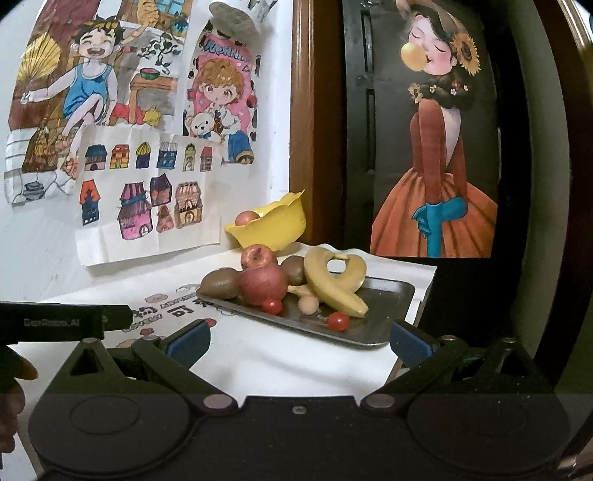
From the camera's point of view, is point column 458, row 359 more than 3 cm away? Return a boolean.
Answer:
True
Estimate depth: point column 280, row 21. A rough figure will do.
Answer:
69 cm
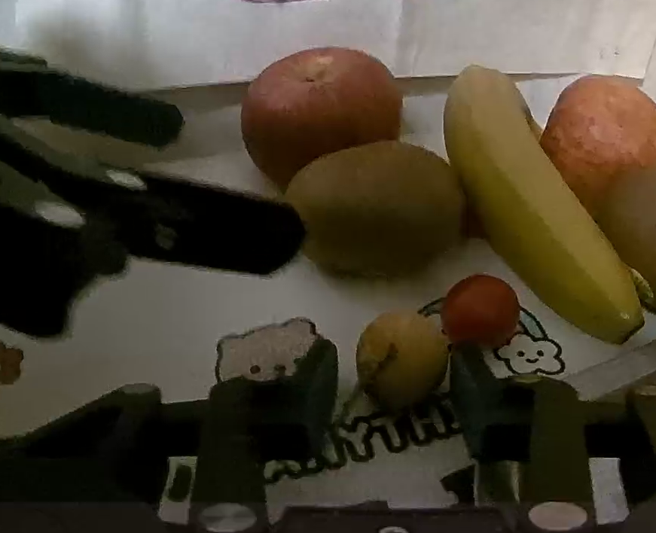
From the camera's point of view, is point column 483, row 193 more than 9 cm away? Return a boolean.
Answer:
True
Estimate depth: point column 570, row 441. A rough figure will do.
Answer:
7 cm
